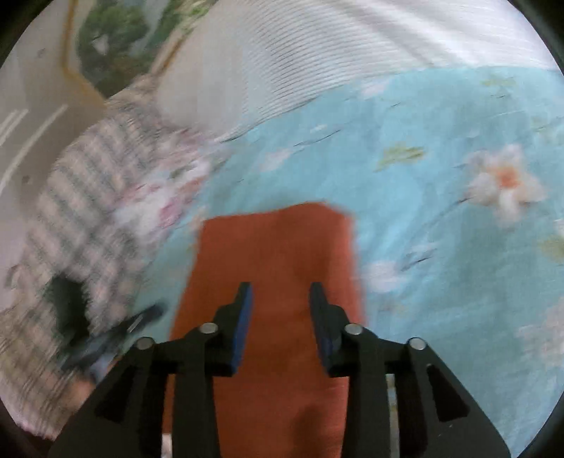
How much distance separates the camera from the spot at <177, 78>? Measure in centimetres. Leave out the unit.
45.6
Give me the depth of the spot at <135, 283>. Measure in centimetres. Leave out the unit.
51.2
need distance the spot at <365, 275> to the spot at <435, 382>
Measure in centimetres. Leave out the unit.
14.2
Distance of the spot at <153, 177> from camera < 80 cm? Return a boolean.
True
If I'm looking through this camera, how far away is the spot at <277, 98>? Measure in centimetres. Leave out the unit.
43.5
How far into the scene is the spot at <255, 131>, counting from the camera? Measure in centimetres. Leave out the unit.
51.5
